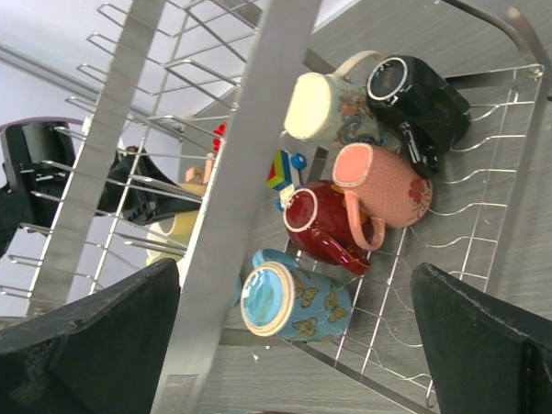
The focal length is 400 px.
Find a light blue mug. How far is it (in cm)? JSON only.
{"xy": [297, 303], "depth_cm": 42.4}
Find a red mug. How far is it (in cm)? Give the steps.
Position in the image: (313, 211)
Edges: (304, 185), (335, 264)
Size in the image = sqrt((335 - 304)**2 + (264 - 185)**2) = 85 px
Actual size ~ 10.5 cm
Distance = focal length * actual size / size in the image = 400 * 10.5 / 85 = 49.4 cm
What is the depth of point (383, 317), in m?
0.52
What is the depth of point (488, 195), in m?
0.47
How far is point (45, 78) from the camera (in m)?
0.90
